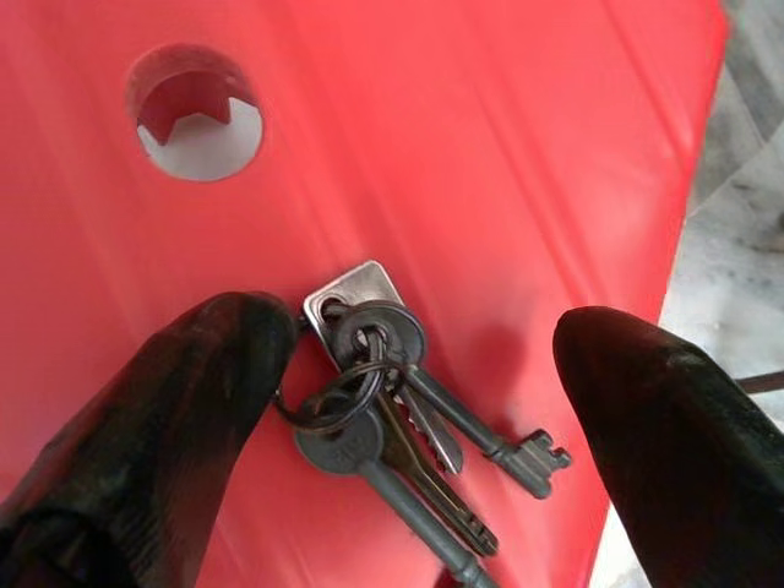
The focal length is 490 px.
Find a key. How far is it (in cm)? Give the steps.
Location: (401, 453)
Edges: (384, 425), (481, 555)
Apparent size = sqrt((481 - 384)^2 + (555 - 425)^2) = 162 px
Physical size: about 3.4 cm
Depth = focal length * physical size / apparent size = 490 * 3.4 / 162 = 10.3 cm
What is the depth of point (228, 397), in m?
0.07
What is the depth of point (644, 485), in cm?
7.0
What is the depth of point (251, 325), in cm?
8.3
